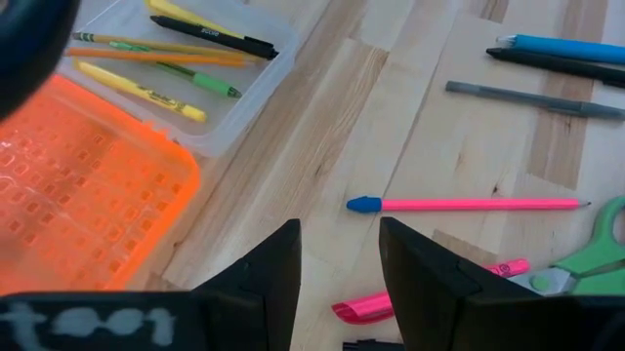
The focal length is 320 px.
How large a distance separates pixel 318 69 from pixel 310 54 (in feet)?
0.07

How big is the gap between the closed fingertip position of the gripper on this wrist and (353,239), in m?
0.12

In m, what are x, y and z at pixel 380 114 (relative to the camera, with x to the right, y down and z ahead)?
(0.056, -0.055, 0.270)

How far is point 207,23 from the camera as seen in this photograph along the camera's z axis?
11.78 inches

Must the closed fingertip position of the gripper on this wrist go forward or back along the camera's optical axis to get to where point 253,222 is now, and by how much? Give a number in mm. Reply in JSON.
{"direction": "forward", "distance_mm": 126}

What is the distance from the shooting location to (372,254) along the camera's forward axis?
225 millimetres

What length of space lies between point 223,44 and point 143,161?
12.9cm

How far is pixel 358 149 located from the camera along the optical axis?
25.8 cm

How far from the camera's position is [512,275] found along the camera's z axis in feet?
0.71

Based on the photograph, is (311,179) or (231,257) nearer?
(231,257)

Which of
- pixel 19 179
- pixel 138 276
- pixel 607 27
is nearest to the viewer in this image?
pixel 138 276

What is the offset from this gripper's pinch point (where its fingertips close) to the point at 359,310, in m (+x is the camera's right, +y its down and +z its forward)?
(0.019, 0.066, 0.093)

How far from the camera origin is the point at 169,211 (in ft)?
0.77

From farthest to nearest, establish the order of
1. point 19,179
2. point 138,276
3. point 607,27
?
1. point 607,27
2. point 19,179
3. point 138,276

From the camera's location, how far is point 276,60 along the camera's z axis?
0.24 meters

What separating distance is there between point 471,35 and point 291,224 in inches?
11.84

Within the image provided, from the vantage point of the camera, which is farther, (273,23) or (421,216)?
(273,23)

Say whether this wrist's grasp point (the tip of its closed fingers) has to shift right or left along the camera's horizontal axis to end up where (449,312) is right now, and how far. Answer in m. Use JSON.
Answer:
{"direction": "right", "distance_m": 0.017}

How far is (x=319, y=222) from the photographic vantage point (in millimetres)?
235

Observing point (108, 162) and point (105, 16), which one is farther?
point (105, 16)

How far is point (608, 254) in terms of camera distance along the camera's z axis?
21.4 cm

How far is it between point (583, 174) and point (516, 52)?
122 mm

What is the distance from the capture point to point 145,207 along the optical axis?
23.7 centimetres

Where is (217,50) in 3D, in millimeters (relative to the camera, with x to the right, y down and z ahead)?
(-90, -119, 290)

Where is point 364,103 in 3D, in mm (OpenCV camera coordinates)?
(43, -65, 275)

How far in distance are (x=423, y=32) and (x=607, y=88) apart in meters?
0.17

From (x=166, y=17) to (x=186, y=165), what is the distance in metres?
0.17
